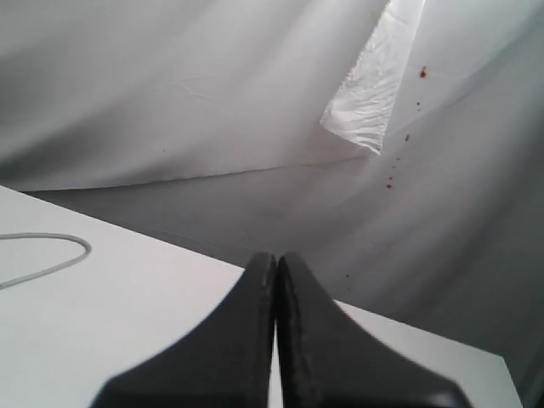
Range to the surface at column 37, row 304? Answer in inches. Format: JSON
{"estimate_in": 21}
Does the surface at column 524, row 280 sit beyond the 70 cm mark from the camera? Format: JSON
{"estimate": true}
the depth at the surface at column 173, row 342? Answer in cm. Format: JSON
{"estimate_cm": 54}
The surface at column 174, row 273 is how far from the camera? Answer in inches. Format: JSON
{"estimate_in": 26}
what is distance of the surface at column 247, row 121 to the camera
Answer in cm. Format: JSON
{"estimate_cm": 89}
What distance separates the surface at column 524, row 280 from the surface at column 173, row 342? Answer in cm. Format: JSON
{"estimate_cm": 75}
